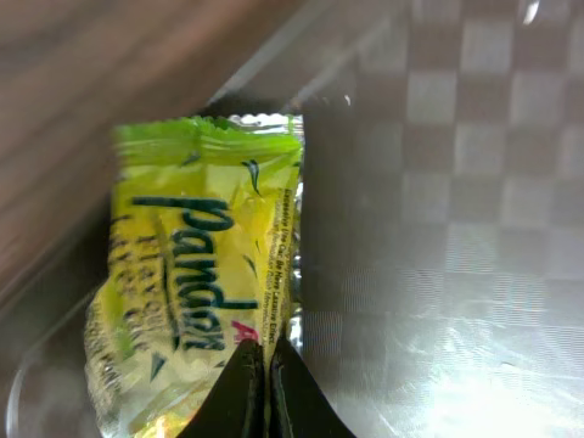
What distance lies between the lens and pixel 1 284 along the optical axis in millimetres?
116

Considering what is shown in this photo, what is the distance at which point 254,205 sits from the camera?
0.092 m

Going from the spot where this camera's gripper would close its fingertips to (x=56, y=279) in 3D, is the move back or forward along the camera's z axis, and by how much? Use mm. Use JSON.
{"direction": "forward", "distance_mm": 20}

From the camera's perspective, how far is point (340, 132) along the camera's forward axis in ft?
0.350

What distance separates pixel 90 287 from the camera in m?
0.114

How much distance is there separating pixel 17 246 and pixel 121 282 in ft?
0.155

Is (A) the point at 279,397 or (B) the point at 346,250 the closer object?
(A) the point at 279,397

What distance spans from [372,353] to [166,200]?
69mm

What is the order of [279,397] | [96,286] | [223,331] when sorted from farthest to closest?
[96,286] > [223,331] > [279,397]

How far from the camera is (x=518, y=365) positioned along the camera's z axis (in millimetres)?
108

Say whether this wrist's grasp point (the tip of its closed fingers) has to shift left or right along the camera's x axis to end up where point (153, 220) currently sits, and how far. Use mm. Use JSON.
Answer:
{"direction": "left", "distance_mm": 26}

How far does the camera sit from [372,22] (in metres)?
0.103

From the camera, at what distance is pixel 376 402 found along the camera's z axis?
111 mm

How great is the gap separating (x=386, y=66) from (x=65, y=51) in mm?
92

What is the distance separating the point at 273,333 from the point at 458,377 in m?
0.055

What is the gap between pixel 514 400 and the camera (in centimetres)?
10.8

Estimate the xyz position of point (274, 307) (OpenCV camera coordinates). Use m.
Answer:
(-0.004, 0.020, 0.091)

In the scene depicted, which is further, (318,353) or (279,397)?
(318,353)

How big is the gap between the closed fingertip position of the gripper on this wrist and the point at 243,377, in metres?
0.023

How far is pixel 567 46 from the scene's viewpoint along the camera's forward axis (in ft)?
0.337

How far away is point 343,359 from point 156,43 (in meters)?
0.104

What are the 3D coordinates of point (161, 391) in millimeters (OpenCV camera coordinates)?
(-33, 43, 95)

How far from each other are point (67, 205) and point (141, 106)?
0.037 m

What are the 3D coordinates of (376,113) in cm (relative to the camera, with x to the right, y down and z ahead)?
(2.2, -2.8, 10.6)

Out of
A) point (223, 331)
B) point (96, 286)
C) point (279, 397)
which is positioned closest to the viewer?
point (279, 397)

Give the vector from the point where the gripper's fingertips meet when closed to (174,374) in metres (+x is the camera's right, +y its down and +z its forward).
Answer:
(-0.021, 0.004, 0.000)

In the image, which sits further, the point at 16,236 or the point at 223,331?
the point at 16,236
